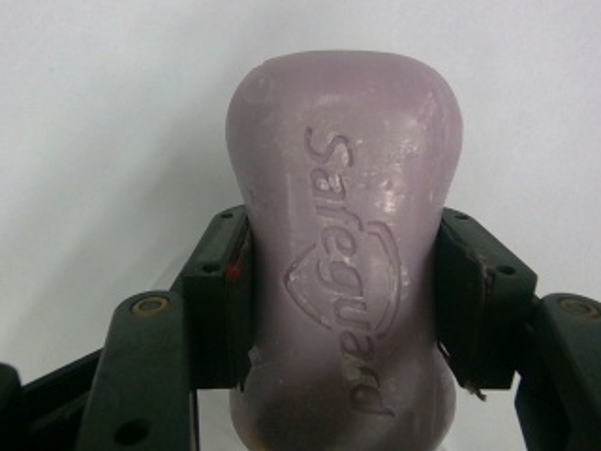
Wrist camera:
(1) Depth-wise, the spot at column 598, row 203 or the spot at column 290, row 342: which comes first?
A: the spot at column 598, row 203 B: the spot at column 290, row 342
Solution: B: the spot at column 290, row 342
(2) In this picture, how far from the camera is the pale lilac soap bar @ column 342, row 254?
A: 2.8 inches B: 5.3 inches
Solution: A: 2.8 inches
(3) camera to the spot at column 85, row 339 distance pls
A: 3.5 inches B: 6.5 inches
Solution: B: 6.5 inches
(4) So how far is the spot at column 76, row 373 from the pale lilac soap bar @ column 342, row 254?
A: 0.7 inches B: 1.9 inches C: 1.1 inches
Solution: B: 1.9 inches
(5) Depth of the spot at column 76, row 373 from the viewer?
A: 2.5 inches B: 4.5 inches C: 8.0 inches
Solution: A: 2.5 inches
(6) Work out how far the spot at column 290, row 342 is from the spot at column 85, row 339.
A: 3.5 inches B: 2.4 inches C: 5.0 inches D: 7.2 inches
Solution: C: 5.0 inches
